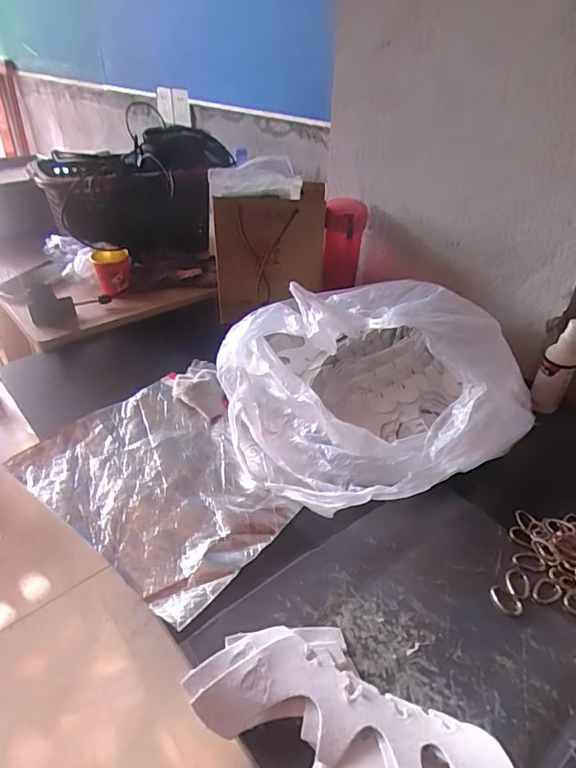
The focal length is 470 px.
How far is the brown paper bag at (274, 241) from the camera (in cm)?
75.9
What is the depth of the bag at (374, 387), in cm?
56.7
